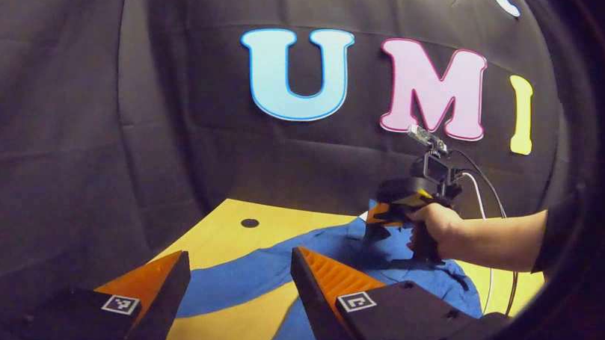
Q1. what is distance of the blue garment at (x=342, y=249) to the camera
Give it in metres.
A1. Looks like 0.614 metres.

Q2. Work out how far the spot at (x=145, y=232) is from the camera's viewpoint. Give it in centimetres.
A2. It's roughly 75.0 centimetres from the lens.

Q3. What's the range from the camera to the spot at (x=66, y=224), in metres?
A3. Looks like 0.435 metres.

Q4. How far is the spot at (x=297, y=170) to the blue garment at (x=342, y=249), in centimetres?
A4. approx 32.5 centimetres

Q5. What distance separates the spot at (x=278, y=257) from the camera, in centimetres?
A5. Depth: 56.1 centimetres.

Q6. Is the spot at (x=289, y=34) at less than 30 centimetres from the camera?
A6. no

